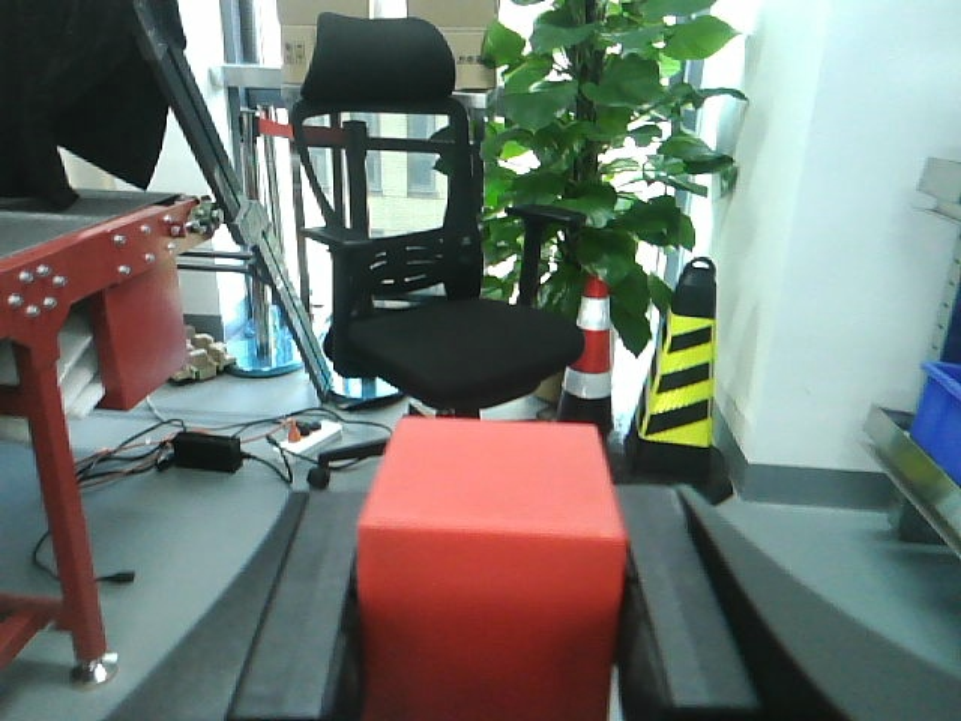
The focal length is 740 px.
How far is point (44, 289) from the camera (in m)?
1.082
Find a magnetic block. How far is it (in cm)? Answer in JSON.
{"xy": [494, 571], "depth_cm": 8.0}
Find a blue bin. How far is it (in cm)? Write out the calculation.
Pixel: (939, 422)
Opposite edges: (935, 362), (935, 460)
Apparent size = 460 - 362 = 98 px
Real size: about 18.7 cm
Distance from the camera = focal length * real size / apparent size = 740 * 18.7 / 98 = 141.2 cm
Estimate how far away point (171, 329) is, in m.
1.500
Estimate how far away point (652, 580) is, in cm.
8.0
